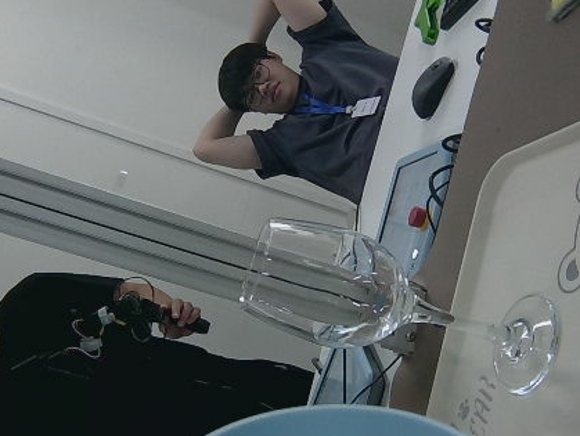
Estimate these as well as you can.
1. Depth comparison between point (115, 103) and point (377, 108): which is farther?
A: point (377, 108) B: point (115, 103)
B
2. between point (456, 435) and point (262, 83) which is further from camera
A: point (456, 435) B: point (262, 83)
B
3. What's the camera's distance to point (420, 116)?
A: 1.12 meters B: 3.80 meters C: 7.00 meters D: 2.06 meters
A
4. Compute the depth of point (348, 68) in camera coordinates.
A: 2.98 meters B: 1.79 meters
B
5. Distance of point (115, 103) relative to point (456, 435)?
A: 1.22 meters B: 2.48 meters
B
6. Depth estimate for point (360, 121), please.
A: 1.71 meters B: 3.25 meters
A
